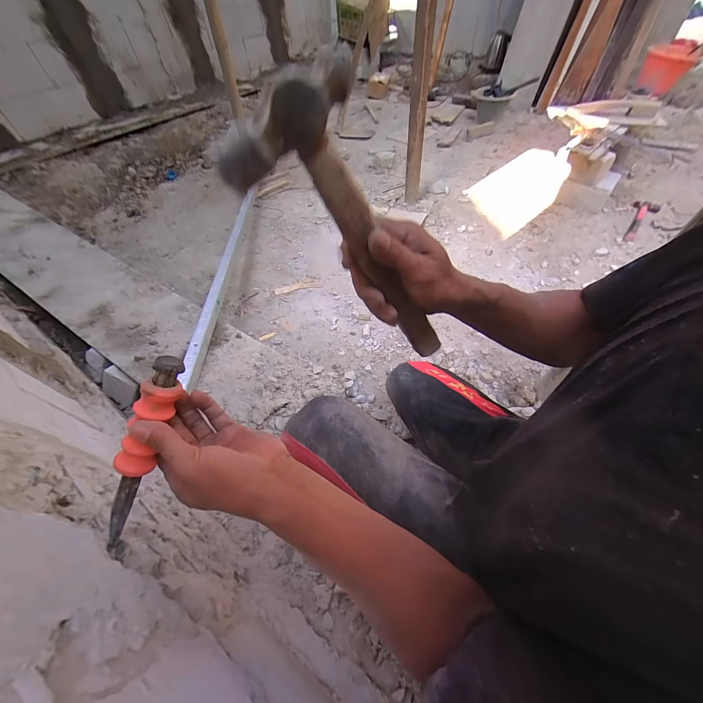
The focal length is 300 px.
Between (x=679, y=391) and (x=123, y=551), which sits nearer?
(x=679, y=391)

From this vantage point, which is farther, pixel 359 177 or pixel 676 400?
pixel 359 177

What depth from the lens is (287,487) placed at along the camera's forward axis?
0.258 m

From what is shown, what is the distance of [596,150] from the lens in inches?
44.52

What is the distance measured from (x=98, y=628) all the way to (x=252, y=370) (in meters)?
0.644

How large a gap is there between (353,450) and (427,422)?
0.277 m

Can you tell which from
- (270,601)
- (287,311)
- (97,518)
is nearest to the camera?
(97,518)

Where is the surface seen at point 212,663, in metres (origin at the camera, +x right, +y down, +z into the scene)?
(-0.129, 0.288, 0.279)

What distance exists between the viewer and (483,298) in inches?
12.27

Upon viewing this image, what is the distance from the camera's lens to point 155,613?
0.845 ft

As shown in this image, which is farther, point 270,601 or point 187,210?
point 187,210

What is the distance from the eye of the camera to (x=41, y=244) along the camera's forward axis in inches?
47.60

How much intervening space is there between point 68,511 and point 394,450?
1.181 ft

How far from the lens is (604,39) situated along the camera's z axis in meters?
1.607

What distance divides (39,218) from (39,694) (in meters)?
1.908

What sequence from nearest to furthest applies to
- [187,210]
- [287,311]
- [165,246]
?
[287,311] < [165,246] < [187,210]

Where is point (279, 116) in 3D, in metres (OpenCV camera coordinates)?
(-0.042, -0.138, 0.177)

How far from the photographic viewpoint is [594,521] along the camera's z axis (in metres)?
0.169

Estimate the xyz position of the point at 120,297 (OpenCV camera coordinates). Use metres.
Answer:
(-0.777, -0.181, 1.015)

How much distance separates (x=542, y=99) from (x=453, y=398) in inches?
87.75

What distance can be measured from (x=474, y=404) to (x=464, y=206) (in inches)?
45.69

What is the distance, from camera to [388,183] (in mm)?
1536

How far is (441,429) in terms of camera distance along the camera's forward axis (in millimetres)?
564
